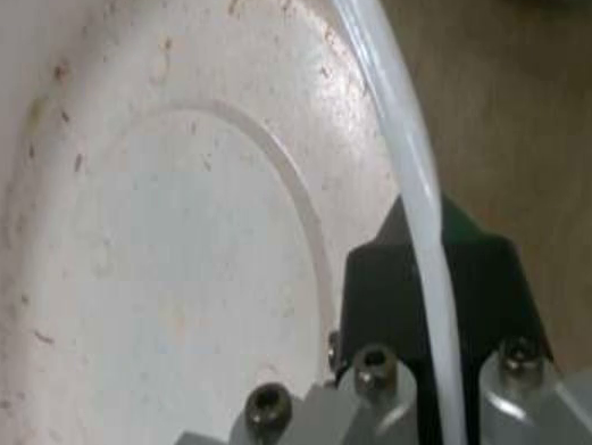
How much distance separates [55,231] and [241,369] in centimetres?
8.6

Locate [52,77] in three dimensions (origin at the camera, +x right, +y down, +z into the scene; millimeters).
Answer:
(-89, -40, 219)

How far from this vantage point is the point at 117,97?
215mm

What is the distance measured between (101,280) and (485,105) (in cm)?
65.6

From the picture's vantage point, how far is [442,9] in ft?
2.59

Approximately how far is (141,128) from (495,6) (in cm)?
66.3

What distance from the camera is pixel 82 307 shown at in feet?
0.74

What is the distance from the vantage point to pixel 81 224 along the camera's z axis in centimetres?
22.4

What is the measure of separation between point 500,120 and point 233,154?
64.2 cm

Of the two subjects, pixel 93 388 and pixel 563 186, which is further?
pixel 563 186

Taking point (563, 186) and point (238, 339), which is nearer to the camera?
point (238, 339)

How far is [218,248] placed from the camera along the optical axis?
20.1cm

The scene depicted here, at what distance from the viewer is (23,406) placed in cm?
23.0

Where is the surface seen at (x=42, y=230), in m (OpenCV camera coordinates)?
(-0.095, 0.002, 0.229)

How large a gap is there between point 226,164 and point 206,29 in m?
0.04

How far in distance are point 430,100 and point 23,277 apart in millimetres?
666

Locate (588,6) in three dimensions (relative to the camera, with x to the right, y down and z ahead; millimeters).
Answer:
(384, -213, 679)

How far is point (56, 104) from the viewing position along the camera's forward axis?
0.22 meters

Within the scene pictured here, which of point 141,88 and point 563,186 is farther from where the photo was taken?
point 563,186

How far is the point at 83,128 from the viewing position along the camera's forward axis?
221 mm

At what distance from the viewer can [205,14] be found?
0.19 m
